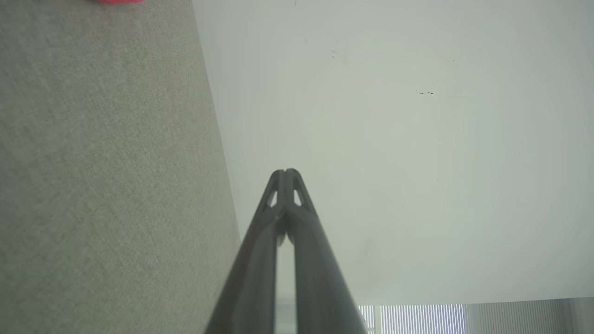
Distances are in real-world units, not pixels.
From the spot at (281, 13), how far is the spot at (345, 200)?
Approximately 23.7 inches.
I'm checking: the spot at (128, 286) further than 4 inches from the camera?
yes
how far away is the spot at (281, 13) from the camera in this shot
Around 19.9 inches.
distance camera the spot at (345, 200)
Depth: 32.0 inches.
